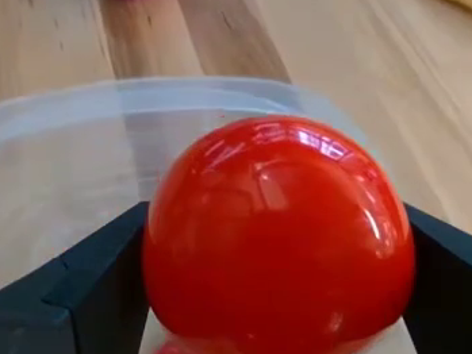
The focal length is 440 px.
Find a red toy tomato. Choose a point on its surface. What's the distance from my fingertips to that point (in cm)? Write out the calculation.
Where the fingertips would meet: pixel (273, 223), depth ~ 10.9 cm
Red toy tomato: pixel (280, 241), depth ~ 7.2 cm
Ahead = object depth - fingertip depth = 7.2 - 10.9 = -3.7 cm
Right of the fingertips ~ -0.2 cm
Down from the fingertips ~ -0.3 cm
Distance = sqrt(ahead**2 + right**2 + down**2) = sqrt((-3.7)**2 + (-0.2)**2 + (-0.3)**2) = 3.7 cm
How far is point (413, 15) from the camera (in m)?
0.263
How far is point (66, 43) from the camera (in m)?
0.223
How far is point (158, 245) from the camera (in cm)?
7.8
